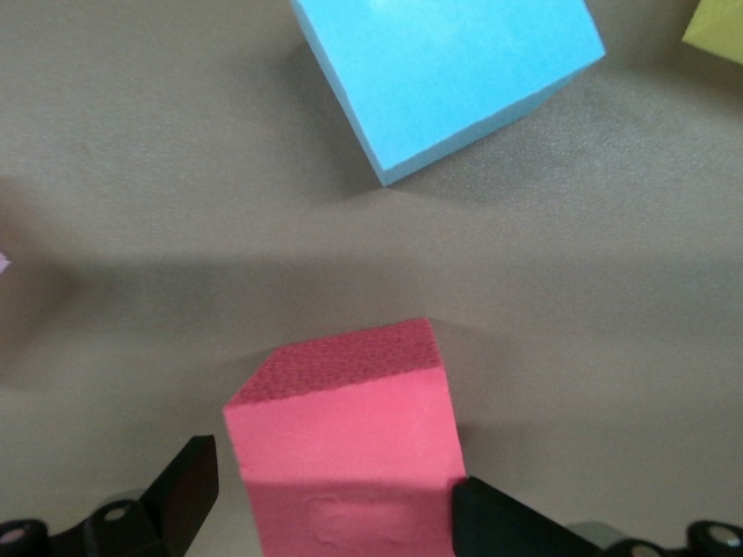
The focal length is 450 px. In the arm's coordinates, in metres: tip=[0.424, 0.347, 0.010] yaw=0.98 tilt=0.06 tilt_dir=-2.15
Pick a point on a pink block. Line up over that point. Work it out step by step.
Pink block: at (341, 426)
Where the gripper would land: (344, 443)
Error right in the picture: about 0.005 m
Error up in the picture: about 0.028 m
Picture right, in the arm's axes = (cos(yaw), sin(yaw)) = (cos(0.98), sin(0.98)) = (0.557, 0.830)
Picture up, in the arm's axes = (-sin(yaw), cos(yaw)) = (-0.830, 0.557)
Move = error right * picture right + error up * picture up = 0.005 * (0.557, 0.830) + 0.028 * (-0.830, 0.557) = (-0.020, 0.020) m
Target = tip + move = (0.424, 0.347) + (-0.020, 0.020) = (0.404, 0.367) m
Length of the move = sqrt((-0.020)^2 + 0.020^2) = 0.028 m
Lined up to begin with (within 0.02 m)? 0.028 >= 0.02, so no
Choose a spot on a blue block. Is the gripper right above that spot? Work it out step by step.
Blue block: at (426, 76)
Where the gripper would land: (344, 443)
Error right in the picture: about 0.027 m
Error up in the picture: about 0.114 m
Picture right, in the arm's axes = (cos(yaw), sin(yaw)) = (cos(0.98), sin(0.98)) = (0.557, 0.830)
Picture up, in the arm's axes = (-sin(yaw), cos(yaw)) = (-0.830, 0.557)
Move = error right * picture right + error up * picture up = 0.027 * (0.557, 0.830) + 0.114 * (-0.830, 0.557) = (-0.080, 0.086) m
Target = tip + move = (0.424, 0.347) + (-0.080, 0.086) = (0.344, 0.433) m
Length of the move = sqrt((-0.080)^2 + 0.086^2) = 0.117 m
Lined up (within 0.02 m)? 0.117 >= 0.02, so no
